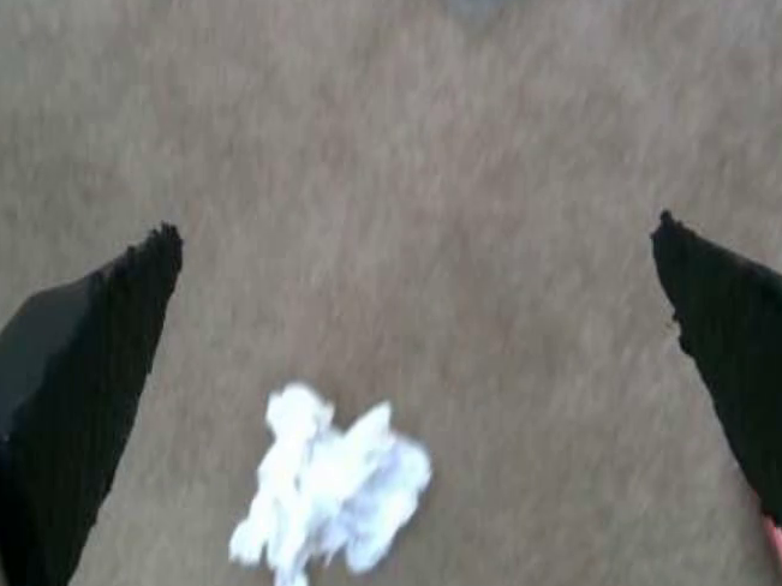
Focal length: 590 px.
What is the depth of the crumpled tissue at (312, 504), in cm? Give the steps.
Physical size ≈ 7.5 cm
Edge pixels: (255, 489), (400, 529)
Apparent size = √((400 - 255)² + (529 - 489)²) = 150 px
Depth = focal length × physical size / apparent size = 590 × 7.5 / 150 = 29.5 cm
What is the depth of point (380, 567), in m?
0.298
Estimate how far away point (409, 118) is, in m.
0.368
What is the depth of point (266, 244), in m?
0.343
